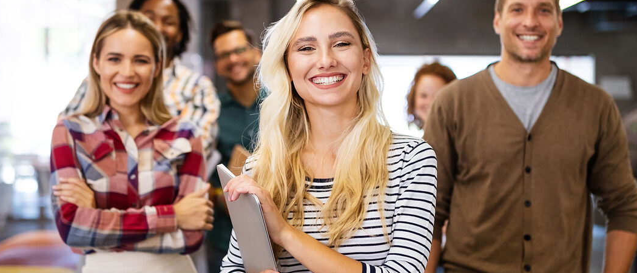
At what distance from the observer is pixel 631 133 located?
419 cm

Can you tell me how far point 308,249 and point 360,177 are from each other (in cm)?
25

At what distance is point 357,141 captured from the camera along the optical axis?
4.58 ft

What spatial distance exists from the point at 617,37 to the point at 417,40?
1503 millimetres

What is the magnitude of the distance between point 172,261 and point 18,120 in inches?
68.9

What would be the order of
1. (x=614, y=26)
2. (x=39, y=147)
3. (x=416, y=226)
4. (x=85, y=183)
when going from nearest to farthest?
(x=416, y=226) → (x=85, y=183) → (x=39, y=147) → (x=614, y=26)

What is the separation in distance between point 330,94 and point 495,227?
0.98m

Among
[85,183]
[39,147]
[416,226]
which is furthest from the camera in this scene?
[39,147]

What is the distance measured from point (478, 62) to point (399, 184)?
2.95 meters

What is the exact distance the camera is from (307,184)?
1.43 meters

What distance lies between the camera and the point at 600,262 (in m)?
4.02

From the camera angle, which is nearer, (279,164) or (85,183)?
(279,164)

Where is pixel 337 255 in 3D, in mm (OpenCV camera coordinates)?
(41, 259, 1206)

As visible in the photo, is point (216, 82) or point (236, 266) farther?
point (216, 82)

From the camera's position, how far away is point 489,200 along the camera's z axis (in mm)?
2014

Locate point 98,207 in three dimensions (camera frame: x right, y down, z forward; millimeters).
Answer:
(-740, 239, 1854)

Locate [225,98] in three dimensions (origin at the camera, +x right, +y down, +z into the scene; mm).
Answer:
(-592, -243, 3497)

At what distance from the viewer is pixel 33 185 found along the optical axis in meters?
3.39

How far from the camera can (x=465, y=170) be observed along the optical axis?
2.05 metres

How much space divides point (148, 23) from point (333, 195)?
112cm

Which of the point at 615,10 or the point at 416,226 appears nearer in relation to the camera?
the point at 416,226

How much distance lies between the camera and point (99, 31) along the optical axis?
1974 mm

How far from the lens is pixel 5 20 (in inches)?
118
